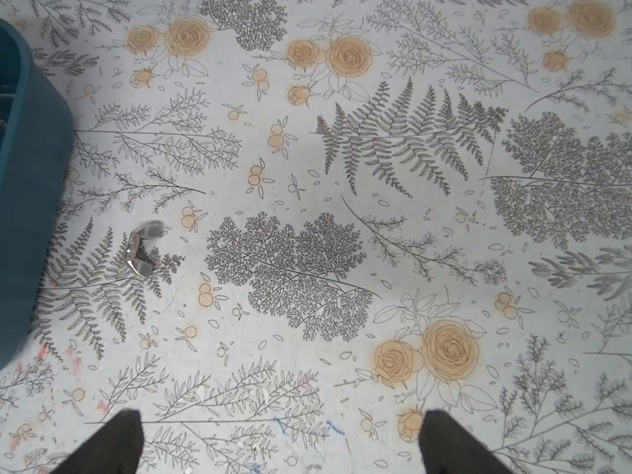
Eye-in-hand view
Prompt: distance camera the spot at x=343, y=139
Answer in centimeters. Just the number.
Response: 26.5

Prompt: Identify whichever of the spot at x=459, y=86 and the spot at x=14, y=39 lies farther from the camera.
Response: spot at x=459, y=86

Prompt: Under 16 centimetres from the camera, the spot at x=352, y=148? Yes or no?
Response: no

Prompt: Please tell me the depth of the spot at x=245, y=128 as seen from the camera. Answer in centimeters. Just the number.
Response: 26.0

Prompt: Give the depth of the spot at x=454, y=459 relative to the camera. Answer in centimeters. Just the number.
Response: 8.1

